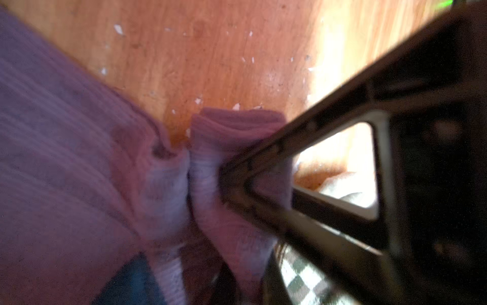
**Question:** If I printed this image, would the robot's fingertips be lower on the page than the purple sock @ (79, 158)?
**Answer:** yes

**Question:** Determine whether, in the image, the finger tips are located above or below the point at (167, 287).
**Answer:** above

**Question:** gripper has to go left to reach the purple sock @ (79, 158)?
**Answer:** yes

